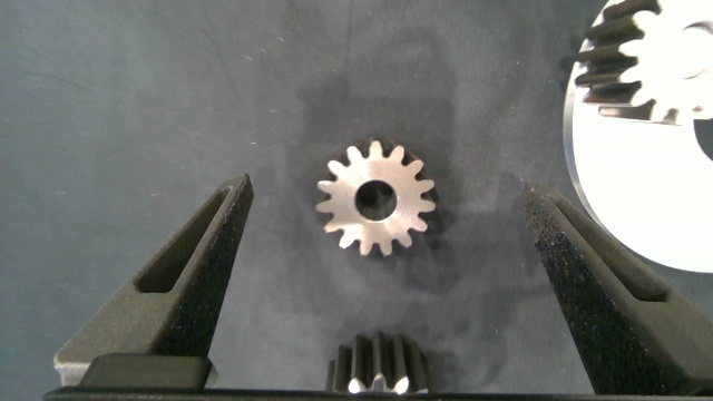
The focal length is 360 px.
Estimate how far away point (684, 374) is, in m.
0.062
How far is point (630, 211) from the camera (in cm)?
14.3
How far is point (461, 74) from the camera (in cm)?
14.2
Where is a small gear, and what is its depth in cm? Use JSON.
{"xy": [374, 204], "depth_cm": 14.5}
